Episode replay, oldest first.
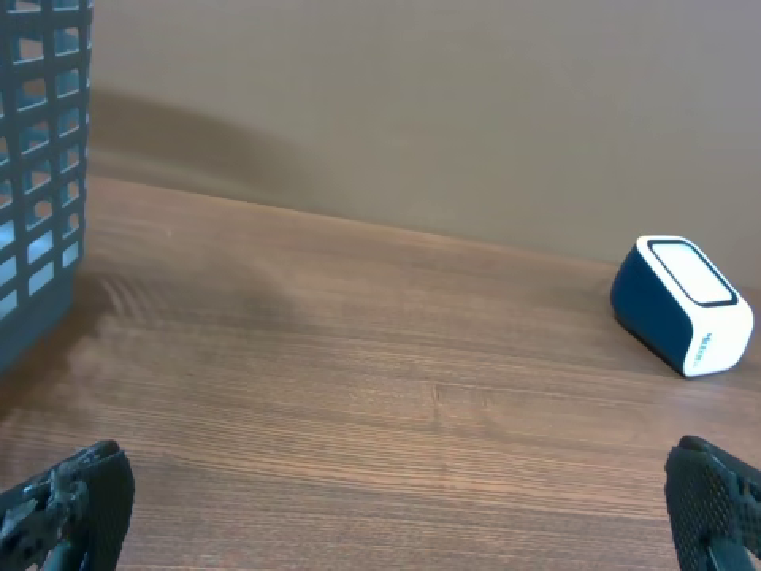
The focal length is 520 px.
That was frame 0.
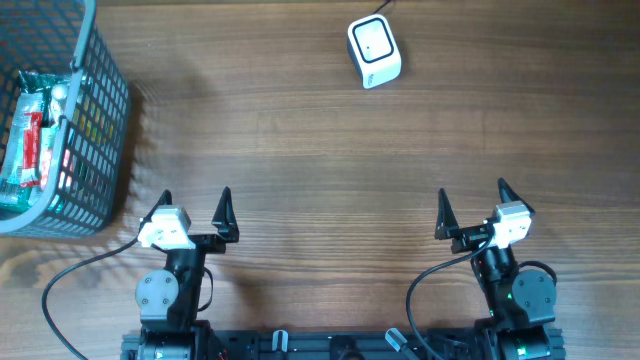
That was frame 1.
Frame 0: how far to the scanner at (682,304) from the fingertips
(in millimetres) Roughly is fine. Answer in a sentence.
The Euclidean distance from the gripper fingertips to the scanner at (682,304) is 434mm.

